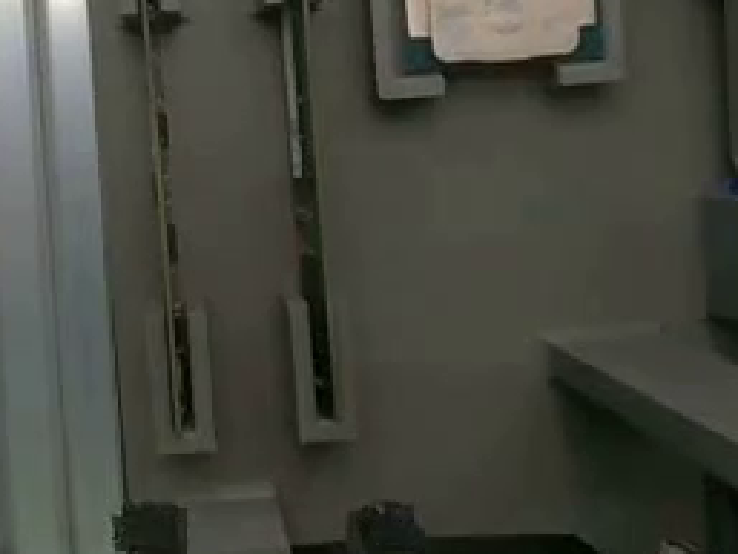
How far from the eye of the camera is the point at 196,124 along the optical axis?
0.30 m

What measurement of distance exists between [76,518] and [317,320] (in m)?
0.09

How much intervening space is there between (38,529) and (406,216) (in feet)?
0.44

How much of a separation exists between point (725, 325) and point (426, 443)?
0.09 meters

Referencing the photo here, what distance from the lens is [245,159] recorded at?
299 mm

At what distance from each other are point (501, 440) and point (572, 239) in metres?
0.06

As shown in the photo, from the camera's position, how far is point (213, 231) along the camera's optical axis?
0.984ft

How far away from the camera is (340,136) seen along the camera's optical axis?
303 millimetres

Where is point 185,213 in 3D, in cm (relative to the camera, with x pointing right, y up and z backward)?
(-4.9, 1.7, -29.8)

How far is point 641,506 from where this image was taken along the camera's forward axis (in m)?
0.33

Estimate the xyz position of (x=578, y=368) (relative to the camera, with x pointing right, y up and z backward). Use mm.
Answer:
(52, -23, -304)

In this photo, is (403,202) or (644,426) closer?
(644,426)

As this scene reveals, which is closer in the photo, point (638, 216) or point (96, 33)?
point (96, 33)

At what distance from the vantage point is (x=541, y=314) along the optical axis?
12.56 inches

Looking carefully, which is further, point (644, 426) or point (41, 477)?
point (41, 477)

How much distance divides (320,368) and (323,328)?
1.1 cm

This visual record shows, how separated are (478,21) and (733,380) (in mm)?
105

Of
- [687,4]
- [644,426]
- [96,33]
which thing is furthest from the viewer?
[687,4]

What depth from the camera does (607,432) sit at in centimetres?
32.6

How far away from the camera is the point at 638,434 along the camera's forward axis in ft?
1.07

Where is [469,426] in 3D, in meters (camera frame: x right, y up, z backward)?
(0.026, -0.040, -0.319)

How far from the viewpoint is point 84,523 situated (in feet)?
1.02

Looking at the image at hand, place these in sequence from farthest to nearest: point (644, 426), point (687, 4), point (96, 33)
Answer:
point (687, 4), point (96, 33), point (644, 426)
